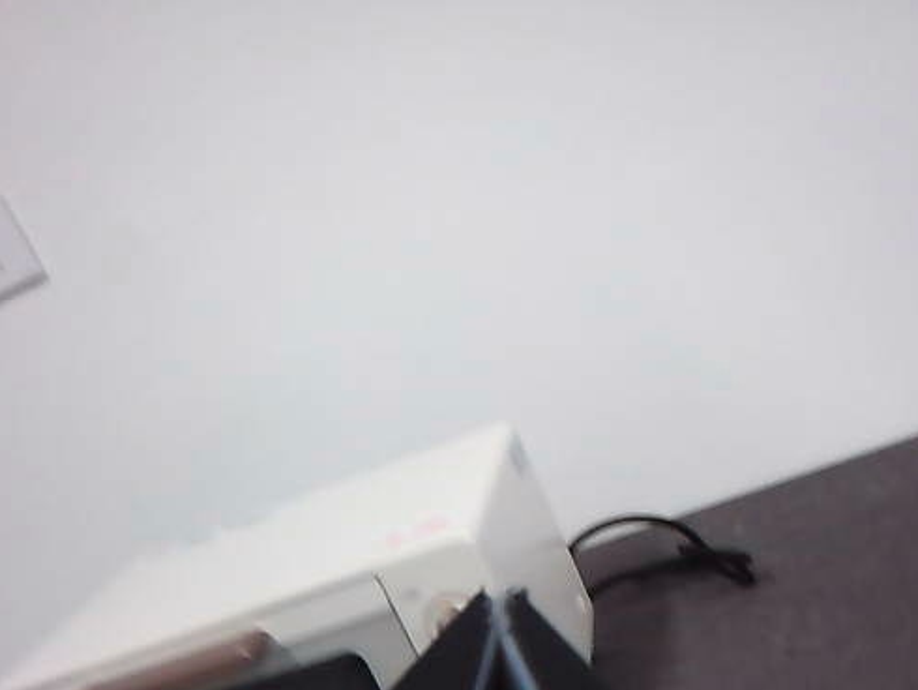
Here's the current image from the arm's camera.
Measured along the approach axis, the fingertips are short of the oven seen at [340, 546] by 370 millimeters.
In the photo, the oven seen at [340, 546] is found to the left of the gripper.
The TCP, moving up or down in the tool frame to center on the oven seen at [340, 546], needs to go 185 millimeters down.
